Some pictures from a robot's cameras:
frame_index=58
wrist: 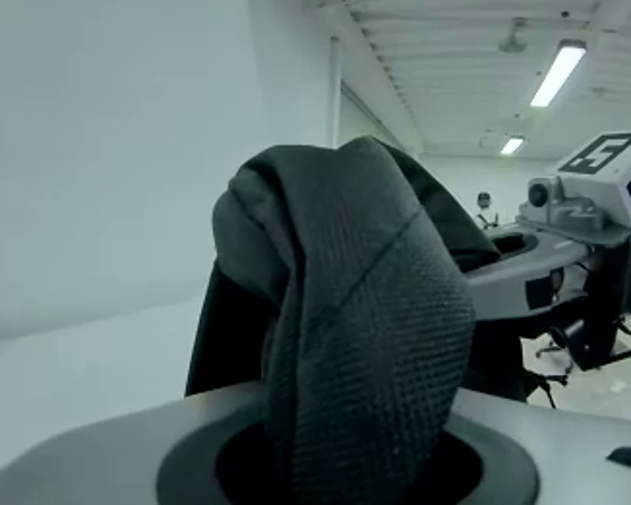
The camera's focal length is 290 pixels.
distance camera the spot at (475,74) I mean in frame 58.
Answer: 2.50 m
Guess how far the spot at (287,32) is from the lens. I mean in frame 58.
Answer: 1.43 m
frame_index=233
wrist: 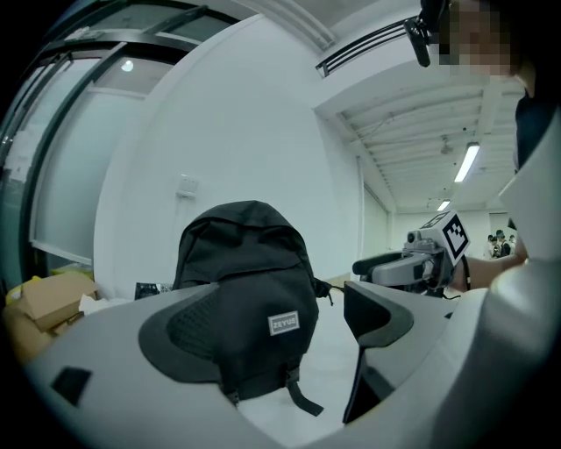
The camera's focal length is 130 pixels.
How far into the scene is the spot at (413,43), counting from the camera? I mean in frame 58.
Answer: 2.15 m
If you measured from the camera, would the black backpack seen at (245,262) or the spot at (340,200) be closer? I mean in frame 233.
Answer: the black backpack seen at (245,262)
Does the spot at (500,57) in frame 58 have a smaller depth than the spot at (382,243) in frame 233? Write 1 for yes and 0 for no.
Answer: 1
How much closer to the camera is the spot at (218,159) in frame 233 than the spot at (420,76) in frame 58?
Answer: 2.17 m
